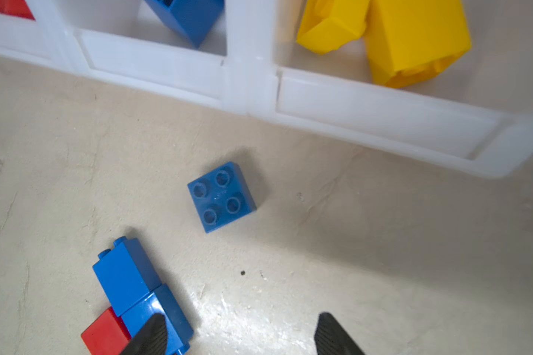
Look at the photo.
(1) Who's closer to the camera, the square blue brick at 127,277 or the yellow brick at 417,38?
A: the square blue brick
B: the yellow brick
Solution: B
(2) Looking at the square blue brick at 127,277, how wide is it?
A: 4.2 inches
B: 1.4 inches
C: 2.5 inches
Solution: B
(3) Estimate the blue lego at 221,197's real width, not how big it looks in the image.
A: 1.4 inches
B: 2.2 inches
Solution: A
